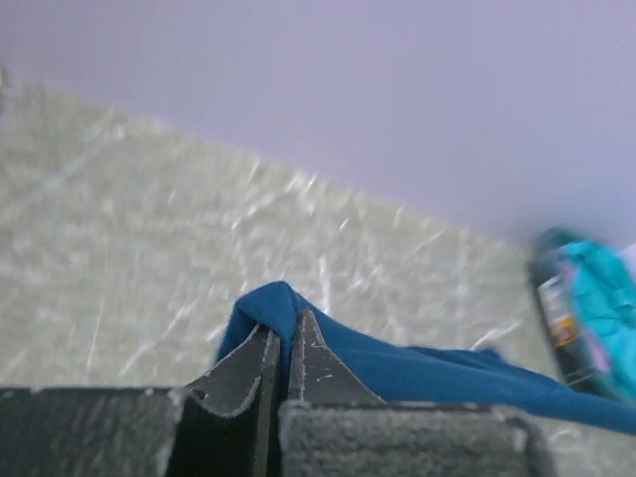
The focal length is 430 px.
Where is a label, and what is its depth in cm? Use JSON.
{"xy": [552, 296], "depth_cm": 78.6}
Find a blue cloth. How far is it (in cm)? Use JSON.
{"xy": [606, 302], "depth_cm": 75.7}
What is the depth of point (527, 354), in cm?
74.5
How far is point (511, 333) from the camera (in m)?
0.758
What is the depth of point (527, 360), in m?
0.738
